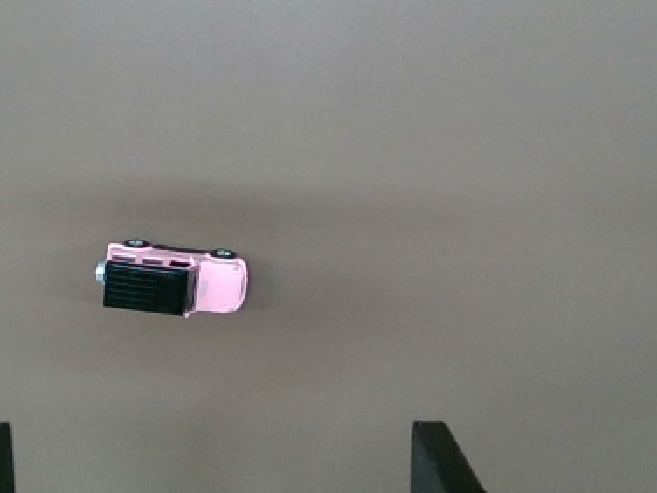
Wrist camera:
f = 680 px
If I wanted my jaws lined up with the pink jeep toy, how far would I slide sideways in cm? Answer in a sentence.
The side-to-side move that centers the gripper on the pink jeep toy is 8.6 cm to the left.

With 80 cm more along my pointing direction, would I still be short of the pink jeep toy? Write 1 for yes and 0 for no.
0

